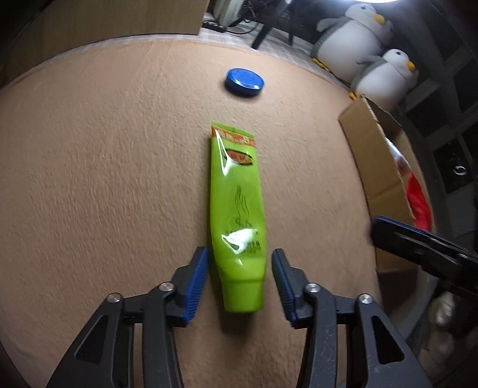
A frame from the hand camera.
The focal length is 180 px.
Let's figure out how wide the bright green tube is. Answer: roughly 3.8 centimetres
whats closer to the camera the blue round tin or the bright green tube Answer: the bright green tube
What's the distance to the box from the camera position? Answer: roughly 18.6 centimetres
